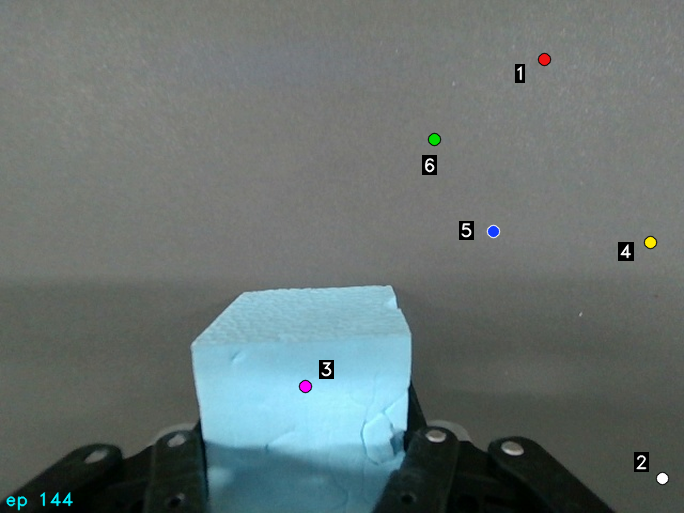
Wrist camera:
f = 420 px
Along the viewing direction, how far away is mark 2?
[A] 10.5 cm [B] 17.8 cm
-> [B] 17.8 cm
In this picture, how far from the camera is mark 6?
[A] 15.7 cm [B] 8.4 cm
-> [A] 15.7 cm
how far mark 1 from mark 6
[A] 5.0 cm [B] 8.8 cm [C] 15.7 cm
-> [A] 5.0 cm
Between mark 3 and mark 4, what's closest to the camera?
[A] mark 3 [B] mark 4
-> [A] mark 3
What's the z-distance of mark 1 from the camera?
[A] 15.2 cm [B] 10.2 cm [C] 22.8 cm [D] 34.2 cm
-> [A] 15.2 cm
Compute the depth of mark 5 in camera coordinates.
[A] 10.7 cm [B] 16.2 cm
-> [B] 16.2 cm
